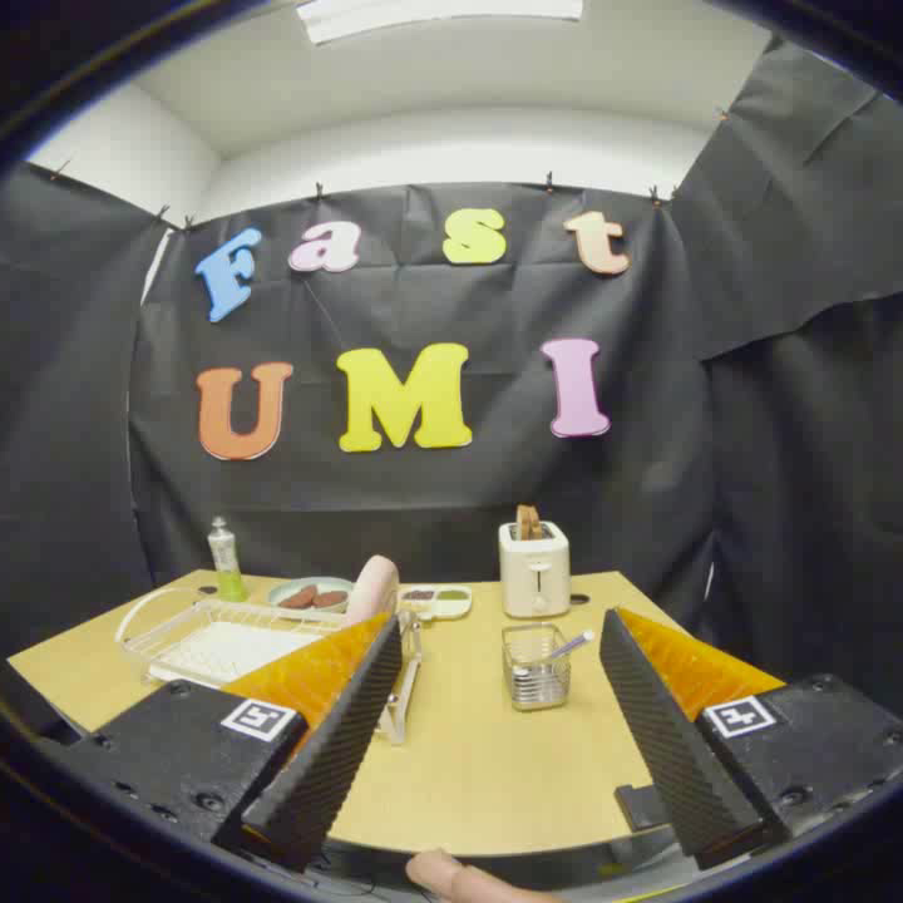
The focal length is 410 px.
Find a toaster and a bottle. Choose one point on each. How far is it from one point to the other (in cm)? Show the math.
Toaster: pixel (532, 572), depth ≈ 69.4 cm
Bottle: pixel (227, 561), depth ≈ 69.9 cm
Offset across the image ≈ 64.9 cm
Depth offset = 69.9 - 69.4 = 0.5 cm
Total distance = √(offset across the image² + depth offset²) = √(64.9² + 0.5²) = 64.9 cm
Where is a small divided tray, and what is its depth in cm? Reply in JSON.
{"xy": [435, 600], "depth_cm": 78.6}
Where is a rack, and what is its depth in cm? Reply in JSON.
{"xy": [216, 638], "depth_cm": 48.7}
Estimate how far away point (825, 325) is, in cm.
54.4
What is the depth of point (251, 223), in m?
0.923
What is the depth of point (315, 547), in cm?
97.2
